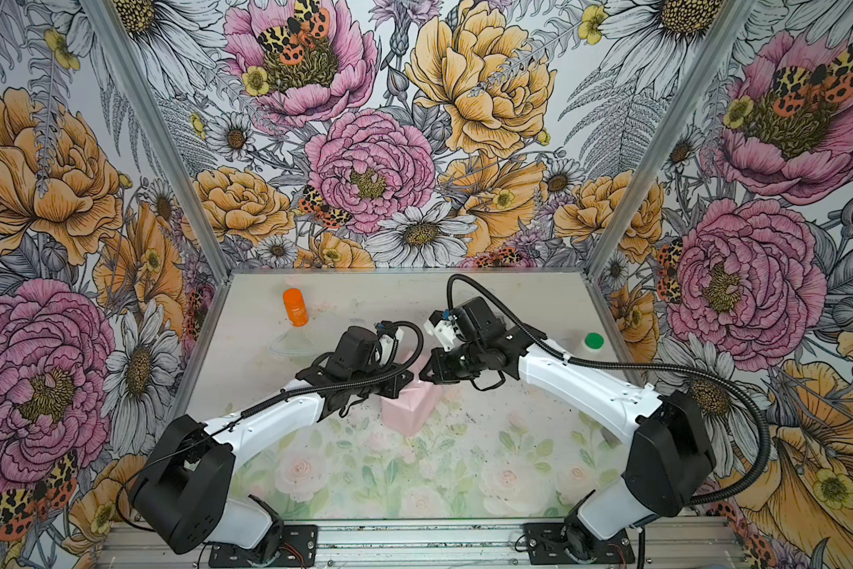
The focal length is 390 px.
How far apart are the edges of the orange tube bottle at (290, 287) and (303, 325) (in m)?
0.116
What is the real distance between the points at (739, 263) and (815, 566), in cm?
51.9
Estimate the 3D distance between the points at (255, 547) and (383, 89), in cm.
93.8
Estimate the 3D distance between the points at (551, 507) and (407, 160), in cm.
86.8
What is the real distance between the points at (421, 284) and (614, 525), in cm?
79.2
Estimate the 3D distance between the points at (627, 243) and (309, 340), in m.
0.949
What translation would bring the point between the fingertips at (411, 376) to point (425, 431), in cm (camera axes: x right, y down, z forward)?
3.6, 13.8, 6.0
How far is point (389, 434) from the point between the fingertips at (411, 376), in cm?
16.1
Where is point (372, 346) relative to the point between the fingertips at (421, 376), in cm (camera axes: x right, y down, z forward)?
-9.7, -7.8, -14.1
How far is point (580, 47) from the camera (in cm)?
81.9
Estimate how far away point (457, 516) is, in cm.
78.9
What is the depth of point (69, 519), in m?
0.675
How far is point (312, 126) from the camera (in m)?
0.936
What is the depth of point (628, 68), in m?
0.849
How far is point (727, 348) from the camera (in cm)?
78.7
